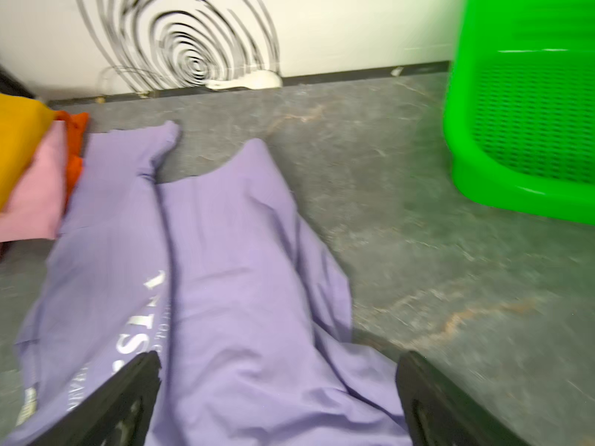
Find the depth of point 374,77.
roughly 0.376 metres

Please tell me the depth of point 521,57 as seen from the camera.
roughly 0.324 metres

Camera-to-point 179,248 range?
roughly 0.327 metres

